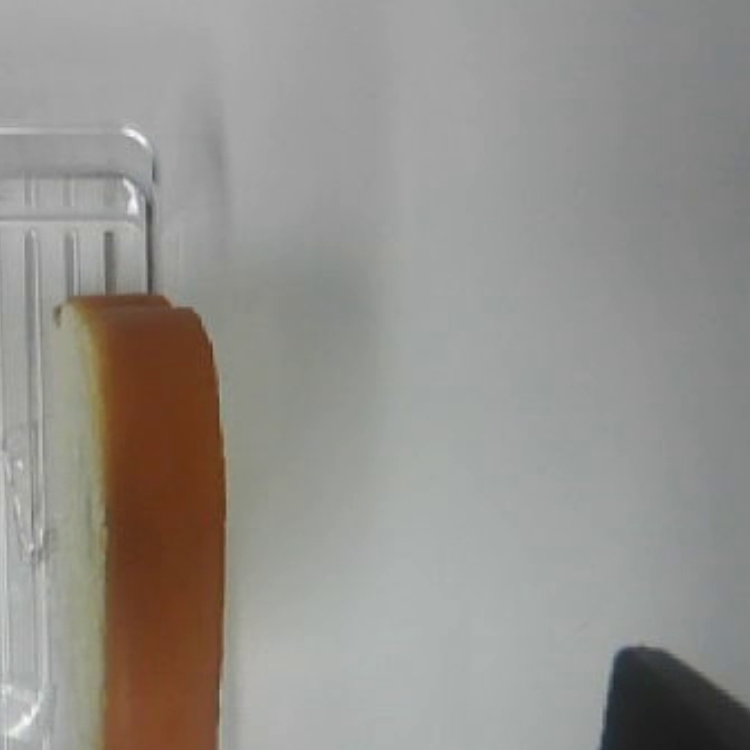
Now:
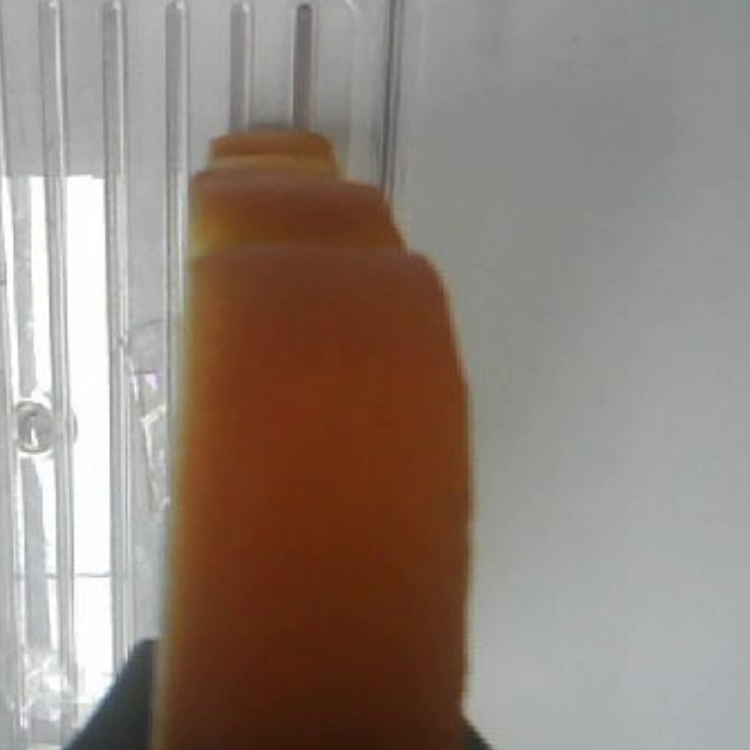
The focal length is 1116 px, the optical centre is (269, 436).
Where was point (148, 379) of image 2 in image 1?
[18, 464]
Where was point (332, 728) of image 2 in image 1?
moved
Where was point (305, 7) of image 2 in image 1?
[109, 233]
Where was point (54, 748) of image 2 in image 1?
out of view
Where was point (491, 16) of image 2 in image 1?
[218, 237]
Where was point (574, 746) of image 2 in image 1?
[317, 704]
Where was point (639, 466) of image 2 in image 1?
[335, 503]
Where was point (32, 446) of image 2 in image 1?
out of view
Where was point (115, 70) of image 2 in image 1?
out of view
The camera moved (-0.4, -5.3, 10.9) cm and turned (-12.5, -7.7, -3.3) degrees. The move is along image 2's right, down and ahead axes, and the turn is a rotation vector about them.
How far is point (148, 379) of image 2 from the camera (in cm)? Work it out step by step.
In image 1: (18, 464)
Lens distortion: small
Corrected for the turn = (18, 464) rotated by (12.5, 7.7, 3.3) degrees = (175, 209)
Disparity in y = 209 − 379 = -170 px
Pixels from centre = 209 − 436 = -227 px
Depth = (focal length × move down − pixels from centre × move ahead) ÷ disparity = (1116 × (-5.3) − (-227) × 10.9) ÷ (-170) = (-5914.8 − (-2474.3)) ÷ (-170) = -3440.5 ÷ (-170) = 20.2 cm
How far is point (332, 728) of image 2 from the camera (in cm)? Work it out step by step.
In image 1: it moved, so can't triangulate
Estimated depth ≈ 7.0 cm
